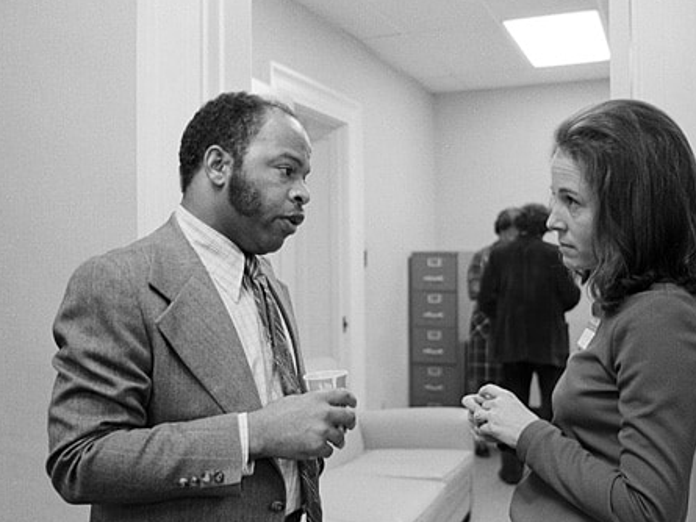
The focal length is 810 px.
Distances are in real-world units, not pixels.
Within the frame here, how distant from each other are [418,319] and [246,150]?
4876 mm

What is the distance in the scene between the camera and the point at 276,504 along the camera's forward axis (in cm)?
129

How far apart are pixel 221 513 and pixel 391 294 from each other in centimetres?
465

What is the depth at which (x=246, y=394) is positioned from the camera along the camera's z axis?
1.29m

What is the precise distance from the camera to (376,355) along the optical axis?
553 cm

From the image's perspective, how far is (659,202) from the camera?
1.14 m

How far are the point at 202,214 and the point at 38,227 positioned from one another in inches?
29.2

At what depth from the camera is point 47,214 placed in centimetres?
193

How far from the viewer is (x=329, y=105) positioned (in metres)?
4.68

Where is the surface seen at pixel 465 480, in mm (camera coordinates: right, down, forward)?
(586, 1099, 4028)

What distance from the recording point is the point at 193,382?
1270 millimetres

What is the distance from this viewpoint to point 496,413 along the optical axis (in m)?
1.24

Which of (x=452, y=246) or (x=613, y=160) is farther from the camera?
(x=452, y=246)

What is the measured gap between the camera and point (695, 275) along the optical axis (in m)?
1.15

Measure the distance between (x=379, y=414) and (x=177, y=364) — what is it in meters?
3.19

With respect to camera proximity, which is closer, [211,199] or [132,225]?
[211,199]

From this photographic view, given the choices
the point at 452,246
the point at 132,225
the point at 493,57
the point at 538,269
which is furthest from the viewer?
the point at 452,246

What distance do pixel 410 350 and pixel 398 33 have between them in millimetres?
2402

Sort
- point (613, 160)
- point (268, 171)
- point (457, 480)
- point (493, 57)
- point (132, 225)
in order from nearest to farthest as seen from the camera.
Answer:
point (613, 160)
point (268, 171)
point (132, 225)
point (457, 480)
point (493, 57)

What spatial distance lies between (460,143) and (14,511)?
550 cm

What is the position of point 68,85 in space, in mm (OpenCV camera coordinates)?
(-663, -416, 1910)

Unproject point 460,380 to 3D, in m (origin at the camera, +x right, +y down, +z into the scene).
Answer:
(0.85, 0.90, 6.08)
